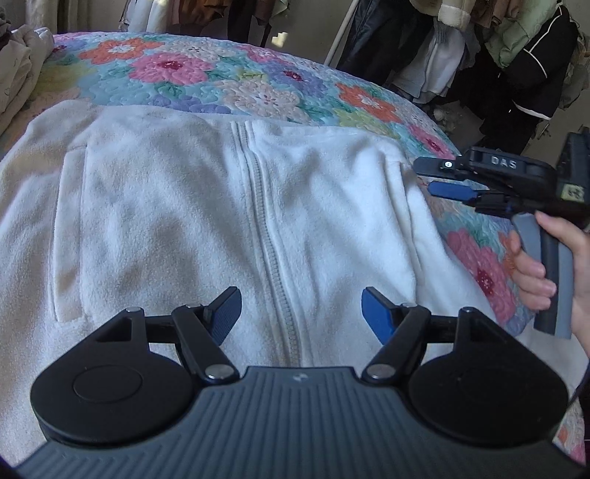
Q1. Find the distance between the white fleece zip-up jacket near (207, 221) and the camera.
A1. about 8 inches

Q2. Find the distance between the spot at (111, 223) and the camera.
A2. about 6 inches

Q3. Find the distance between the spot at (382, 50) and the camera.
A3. about 34 inches

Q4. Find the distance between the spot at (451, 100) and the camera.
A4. about 45 inches

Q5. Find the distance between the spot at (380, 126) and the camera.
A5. about 19 inches

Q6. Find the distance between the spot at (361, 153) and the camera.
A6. about 12 inches

